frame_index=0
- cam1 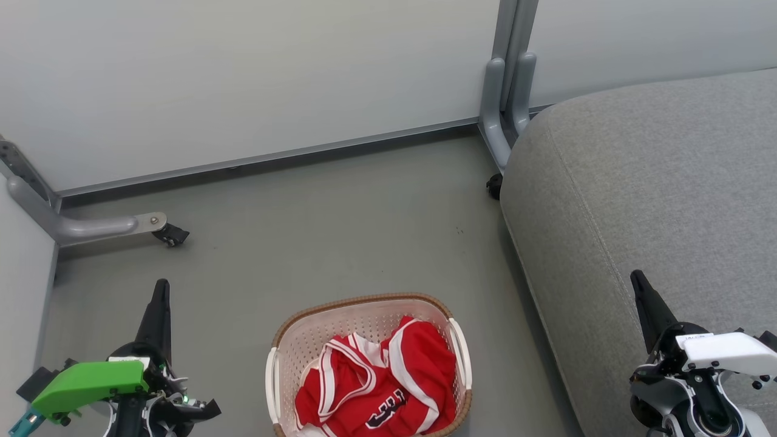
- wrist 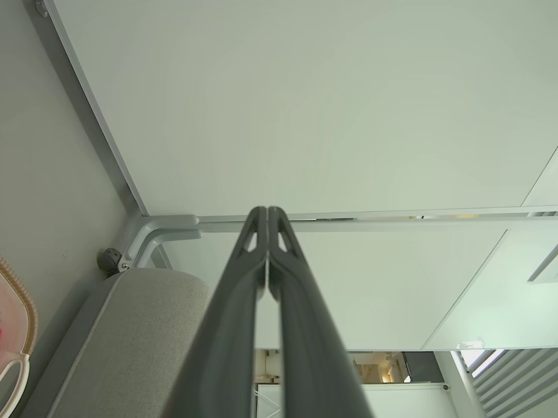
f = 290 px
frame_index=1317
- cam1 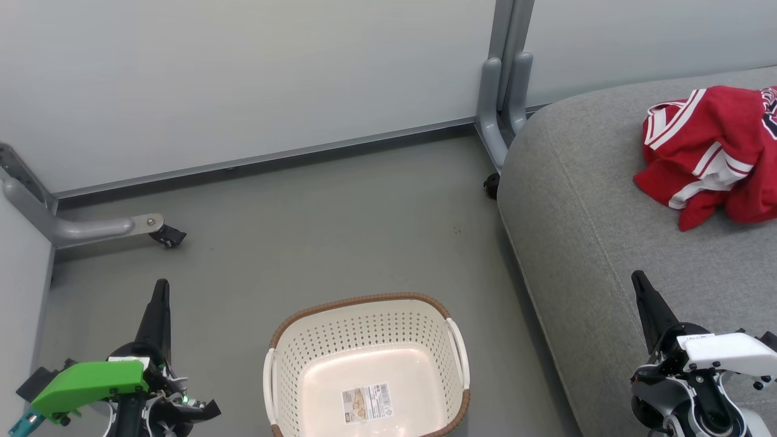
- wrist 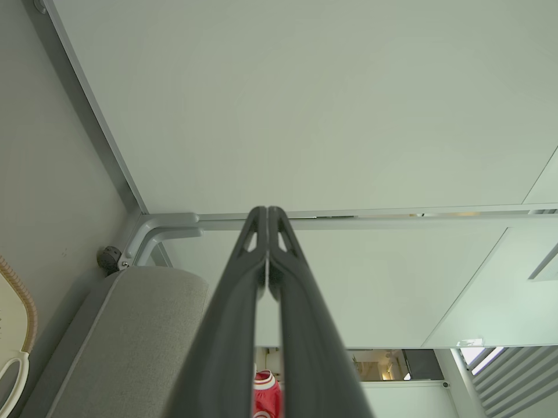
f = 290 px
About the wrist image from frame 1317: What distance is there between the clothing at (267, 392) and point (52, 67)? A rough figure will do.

approx. 86 cm

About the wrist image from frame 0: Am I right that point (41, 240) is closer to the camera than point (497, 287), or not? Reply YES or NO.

YES

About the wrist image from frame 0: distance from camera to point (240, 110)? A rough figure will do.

approx. 65 cm

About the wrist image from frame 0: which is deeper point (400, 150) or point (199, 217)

point (199, 217)

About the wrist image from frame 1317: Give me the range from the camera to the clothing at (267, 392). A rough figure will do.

approx. 62 cm

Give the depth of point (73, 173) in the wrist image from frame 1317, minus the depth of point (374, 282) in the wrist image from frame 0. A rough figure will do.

-46 cm

